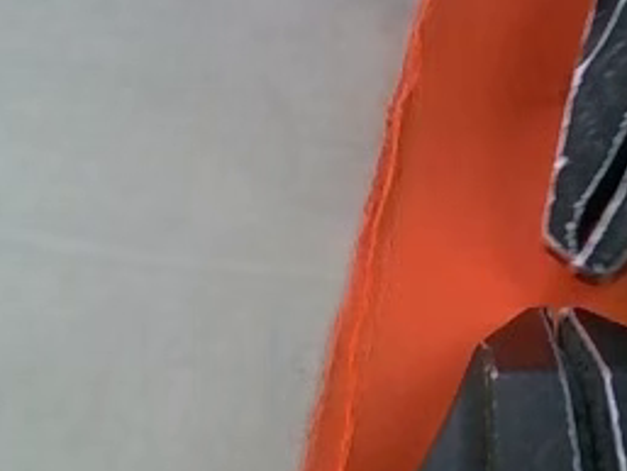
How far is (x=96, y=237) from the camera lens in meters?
0.127

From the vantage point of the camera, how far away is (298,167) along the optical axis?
13.2 centimetres

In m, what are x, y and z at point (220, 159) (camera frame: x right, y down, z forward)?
(-0.012, -0.010, 0.134)

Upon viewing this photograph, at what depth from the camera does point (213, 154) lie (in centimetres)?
13.5

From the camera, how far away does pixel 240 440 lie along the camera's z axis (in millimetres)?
106

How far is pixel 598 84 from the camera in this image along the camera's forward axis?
92 millimetres

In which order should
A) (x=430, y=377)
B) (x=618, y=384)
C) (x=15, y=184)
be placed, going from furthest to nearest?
(x=15, y=184) > (x=430, y=377) > (x=618, y=384)

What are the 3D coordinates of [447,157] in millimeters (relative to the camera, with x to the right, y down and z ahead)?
(16, -9, 115)

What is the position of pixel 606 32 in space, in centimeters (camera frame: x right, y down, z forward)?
(2.8, -2.0, 9.1)

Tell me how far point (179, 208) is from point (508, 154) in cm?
4.3

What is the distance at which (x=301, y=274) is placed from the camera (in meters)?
0.120

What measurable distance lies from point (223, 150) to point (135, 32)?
0.030 m

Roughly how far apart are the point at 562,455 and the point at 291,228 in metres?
0.066

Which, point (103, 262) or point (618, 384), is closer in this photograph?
point (618, 384)

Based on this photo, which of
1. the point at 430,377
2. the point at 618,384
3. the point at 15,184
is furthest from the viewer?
the point at 15,184

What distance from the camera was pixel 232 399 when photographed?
0.360ft

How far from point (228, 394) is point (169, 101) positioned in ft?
0.166

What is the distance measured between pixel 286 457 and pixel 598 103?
0.163 feet

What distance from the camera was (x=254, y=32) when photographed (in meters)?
0.152

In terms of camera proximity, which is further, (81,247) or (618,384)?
(81,247)

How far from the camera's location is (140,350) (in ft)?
0.377
